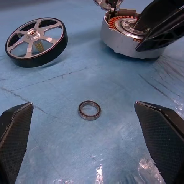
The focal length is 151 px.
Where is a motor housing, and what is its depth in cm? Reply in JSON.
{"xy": [127, 36], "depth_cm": 17.2}
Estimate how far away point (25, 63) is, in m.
0.183
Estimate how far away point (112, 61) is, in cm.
19.7
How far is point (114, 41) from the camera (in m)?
0.187
